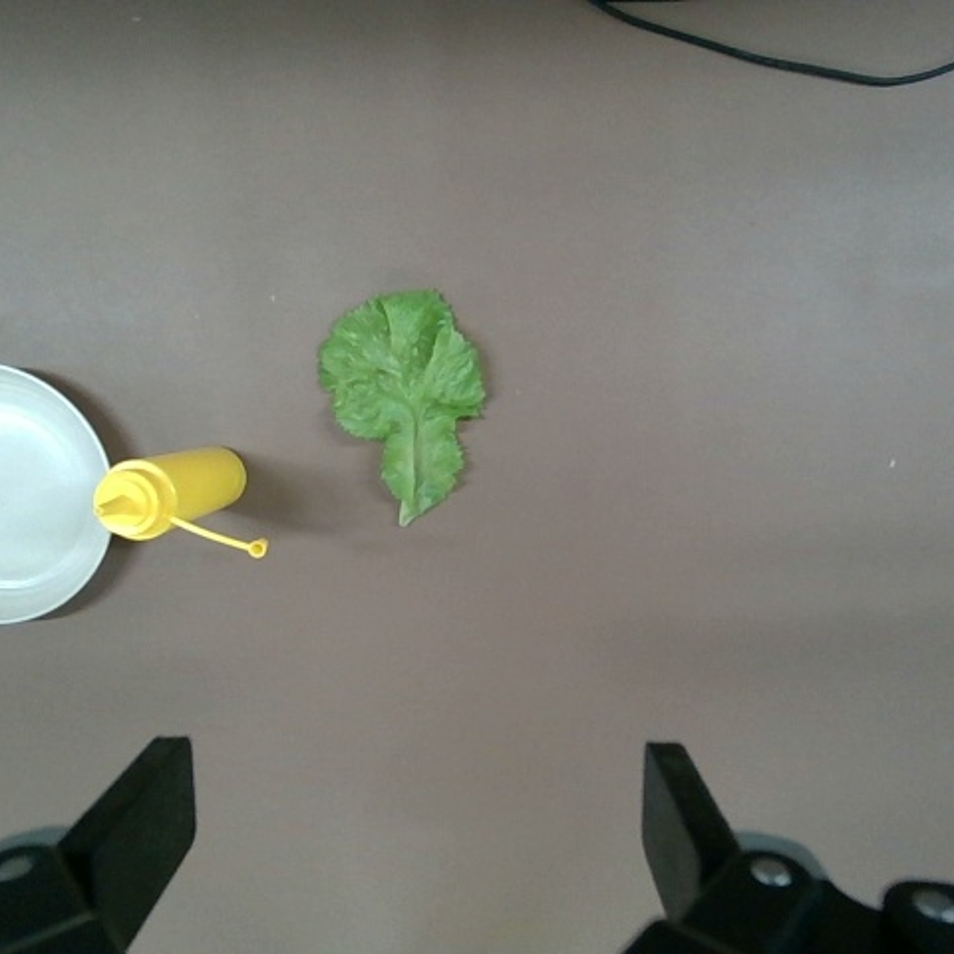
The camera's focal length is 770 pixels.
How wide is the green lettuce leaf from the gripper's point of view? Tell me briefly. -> It's about 10.9 cm across.
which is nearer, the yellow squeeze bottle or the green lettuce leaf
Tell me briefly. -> The yellow squeeze bottle is nearer the lens.
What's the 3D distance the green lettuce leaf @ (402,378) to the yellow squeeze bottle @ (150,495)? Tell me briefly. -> My estimate is 20.0 cm.
